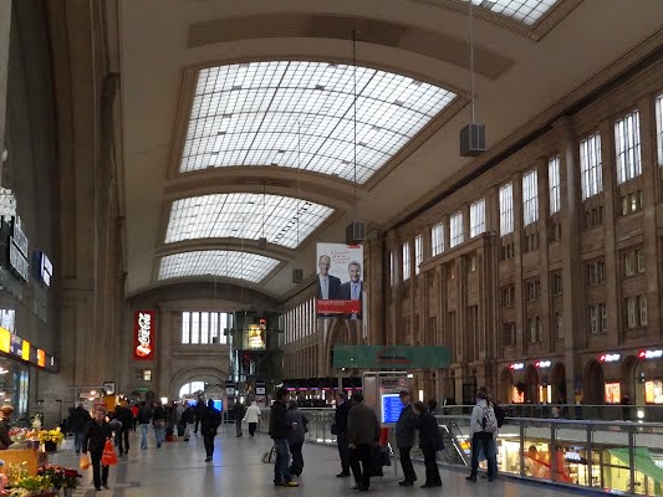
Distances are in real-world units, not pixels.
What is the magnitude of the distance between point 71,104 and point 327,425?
11931 mm

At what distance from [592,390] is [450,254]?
1622 centimetres

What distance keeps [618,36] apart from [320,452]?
18834 millimetres

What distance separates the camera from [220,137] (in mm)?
47810

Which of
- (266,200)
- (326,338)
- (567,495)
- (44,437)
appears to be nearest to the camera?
(567,495)

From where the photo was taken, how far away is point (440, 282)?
174 ft

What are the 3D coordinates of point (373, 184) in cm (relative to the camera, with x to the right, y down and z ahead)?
(264, -389, 5469)

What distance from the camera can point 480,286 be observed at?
4667cm

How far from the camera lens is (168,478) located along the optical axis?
54.5 ft

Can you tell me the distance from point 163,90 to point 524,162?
16909mm

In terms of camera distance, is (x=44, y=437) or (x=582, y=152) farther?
(x=582, y=152)

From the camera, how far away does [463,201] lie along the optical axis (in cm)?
4983

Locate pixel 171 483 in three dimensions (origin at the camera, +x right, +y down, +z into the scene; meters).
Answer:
(-2.72, 4.04, 15.52)

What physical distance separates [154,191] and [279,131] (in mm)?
8339

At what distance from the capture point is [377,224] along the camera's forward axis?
62439mm

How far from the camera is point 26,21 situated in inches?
842

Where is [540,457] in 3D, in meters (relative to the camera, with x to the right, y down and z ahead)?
(3.29, 3.30, 13.70)

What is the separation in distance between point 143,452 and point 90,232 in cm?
678

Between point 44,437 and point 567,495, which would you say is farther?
point 44,437

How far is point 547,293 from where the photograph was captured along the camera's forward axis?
39.3 meters

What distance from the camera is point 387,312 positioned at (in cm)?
6316

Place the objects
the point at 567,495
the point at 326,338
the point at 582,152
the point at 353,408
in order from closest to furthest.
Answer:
1. the point at 567,495
2. the point at 353,408
3. the point at 582,152
4. the point at 326,338

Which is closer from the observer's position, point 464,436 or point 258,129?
point 464,436
